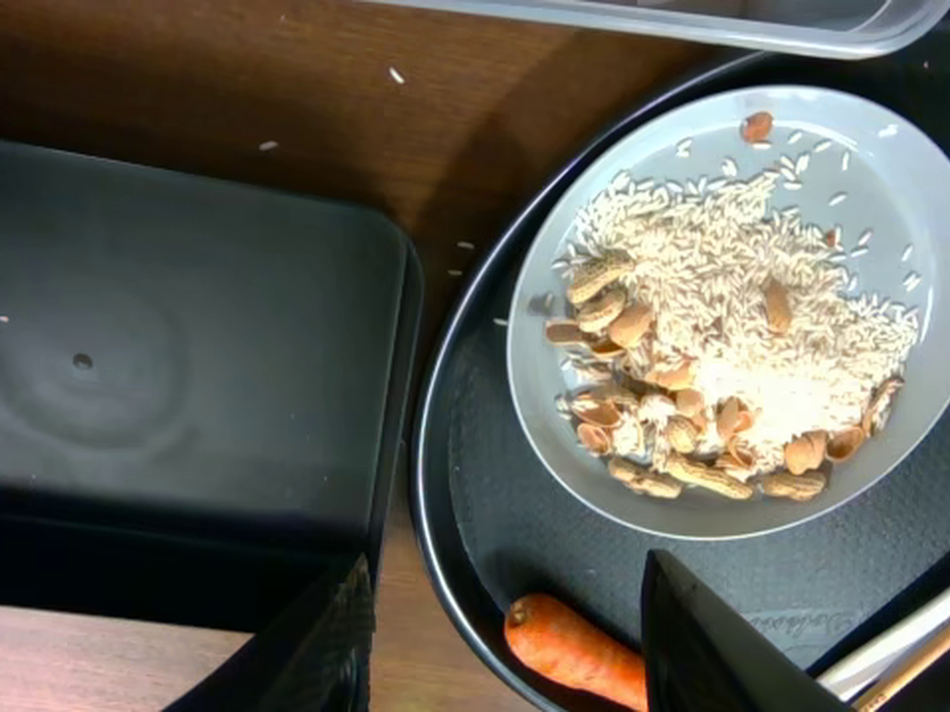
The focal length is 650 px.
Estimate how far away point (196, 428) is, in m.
0.279
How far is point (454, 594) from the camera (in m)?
0.295
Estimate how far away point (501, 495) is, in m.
0.295
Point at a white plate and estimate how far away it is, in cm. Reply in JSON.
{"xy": [909, 204], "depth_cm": 24.2}
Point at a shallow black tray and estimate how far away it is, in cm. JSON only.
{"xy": [147, 323], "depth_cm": 26.0}
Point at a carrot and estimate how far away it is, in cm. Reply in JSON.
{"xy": [561, 645], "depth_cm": 29.6}
